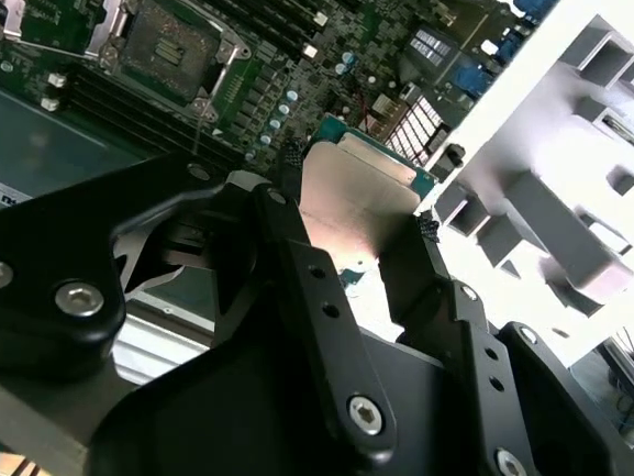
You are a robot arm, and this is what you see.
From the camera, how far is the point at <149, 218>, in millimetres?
87 mm
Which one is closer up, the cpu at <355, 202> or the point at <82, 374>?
the point at <82, 374>
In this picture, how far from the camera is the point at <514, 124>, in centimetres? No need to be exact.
36 cm
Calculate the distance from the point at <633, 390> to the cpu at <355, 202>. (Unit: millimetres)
1393 mm
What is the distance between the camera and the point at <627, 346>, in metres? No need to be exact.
1.37 m
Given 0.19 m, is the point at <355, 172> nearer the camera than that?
yes
